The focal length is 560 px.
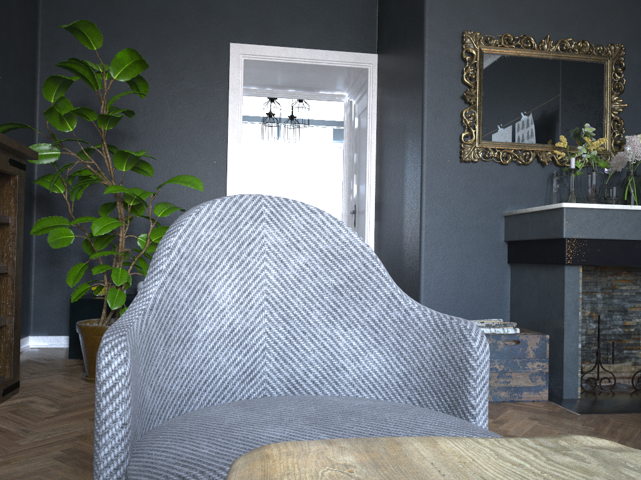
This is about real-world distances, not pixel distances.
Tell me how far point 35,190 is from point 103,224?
1.51 m

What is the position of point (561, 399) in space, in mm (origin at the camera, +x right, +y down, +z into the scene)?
(1192, 743, 2741)

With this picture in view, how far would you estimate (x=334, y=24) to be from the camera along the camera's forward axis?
14.2ft

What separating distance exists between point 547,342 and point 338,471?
260 centimetres

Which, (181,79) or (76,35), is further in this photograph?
(181,79)

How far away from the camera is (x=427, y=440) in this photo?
16.4 inches

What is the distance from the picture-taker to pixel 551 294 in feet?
9.42

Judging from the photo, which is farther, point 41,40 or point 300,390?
point 41,40

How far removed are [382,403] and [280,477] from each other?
0.71m

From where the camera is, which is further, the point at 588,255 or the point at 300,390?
the point at 588,255

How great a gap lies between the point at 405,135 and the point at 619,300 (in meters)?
1.65

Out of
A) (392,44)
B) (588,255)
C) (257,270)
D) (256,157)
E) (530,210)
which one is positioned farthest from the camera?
(256,157)

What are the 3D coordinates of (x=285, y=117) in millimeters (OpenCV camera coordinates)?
(-576, -2147, 9036)

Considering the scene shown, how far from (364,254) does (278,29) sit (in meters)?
3.57

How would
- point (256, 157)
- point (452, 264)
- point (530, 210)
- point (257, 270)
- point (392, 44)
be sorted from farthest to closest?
point (256, 157) → point (392, 44) → point (452, 264) → point (530, 210) → point (257, 270)

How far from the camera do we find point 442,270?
324 cm

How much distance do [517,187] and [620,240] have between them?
71 cm

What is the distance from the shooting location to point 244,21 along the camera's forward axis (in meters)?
4.21

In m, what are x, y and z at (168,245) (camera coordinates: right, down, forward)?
(-0.26, -0.01, 0.97)

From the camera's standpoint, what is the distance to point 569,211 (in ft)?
8.89

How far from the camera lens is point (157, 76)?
411 cm

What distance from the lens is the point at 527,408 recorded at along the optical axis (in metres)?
2.57

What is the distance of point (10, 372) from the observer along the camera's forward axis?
2.58m
